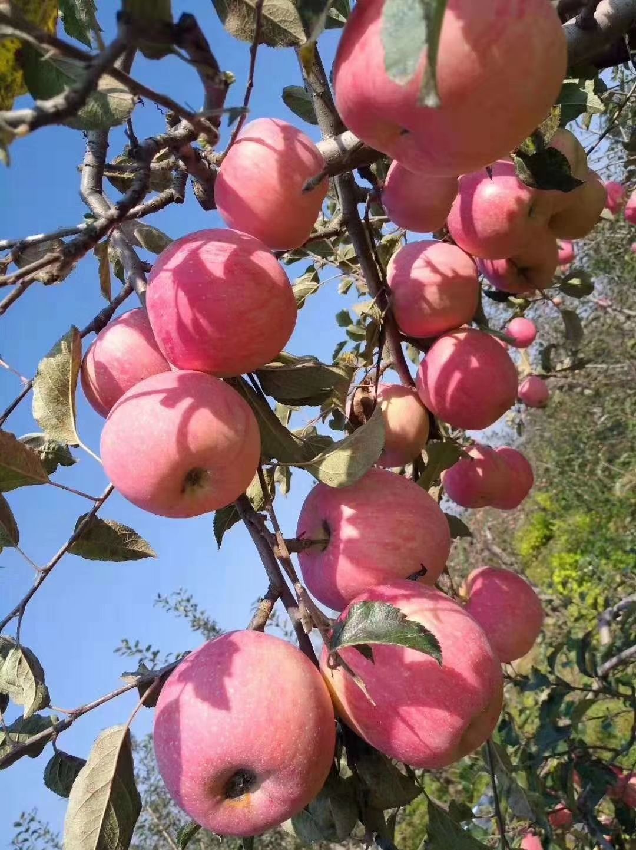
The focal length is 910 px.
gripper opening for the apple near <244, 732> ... 0.082 m.
